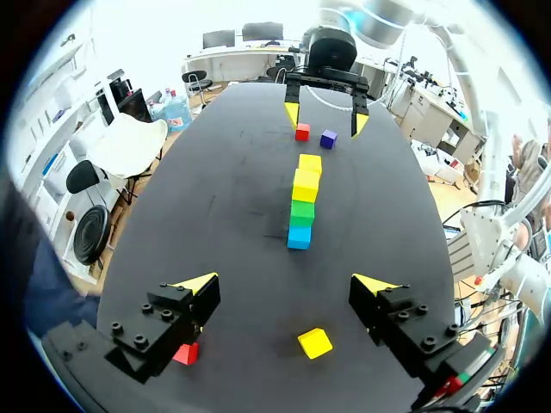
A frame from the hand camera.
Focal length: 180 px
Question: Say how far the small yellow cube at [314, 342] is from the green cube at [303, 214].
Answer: about 16.3 centimetres

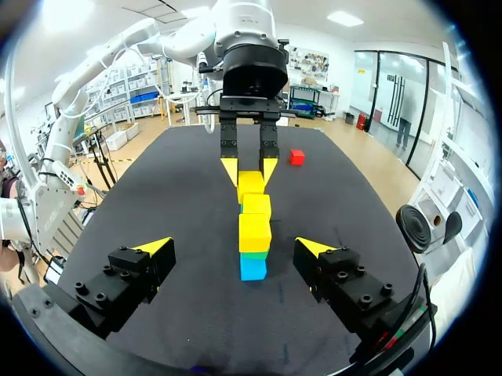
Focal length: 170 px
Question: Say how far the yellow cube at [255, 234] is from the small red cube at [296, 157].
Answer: about 30.6 centimetres

